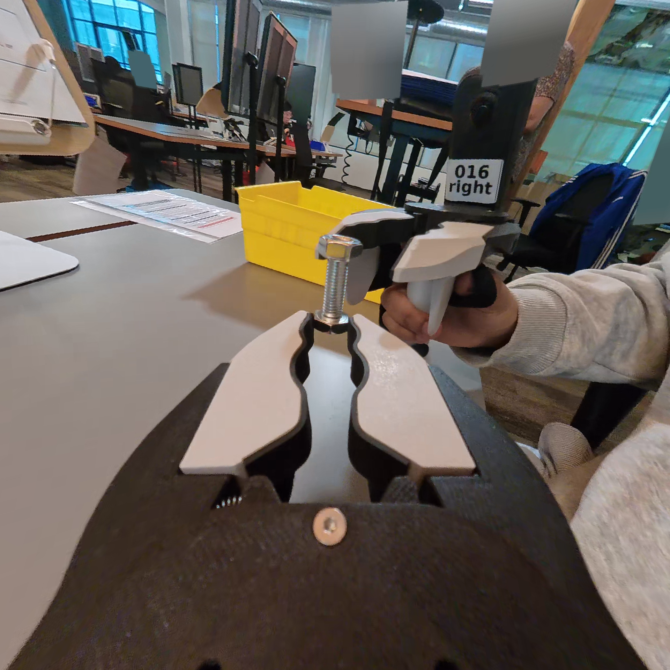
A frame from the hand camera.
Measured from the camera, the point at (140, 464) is 64 millimetres away.
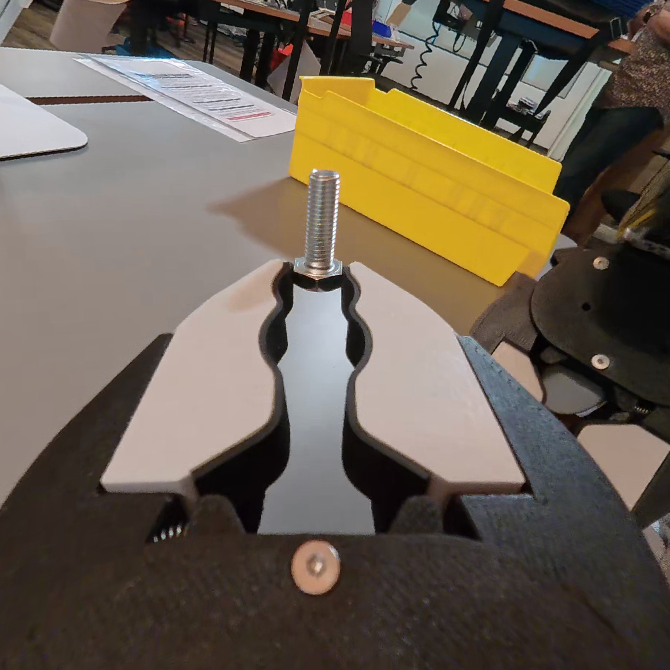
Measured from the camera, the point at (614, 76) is 1585 millimetres away.
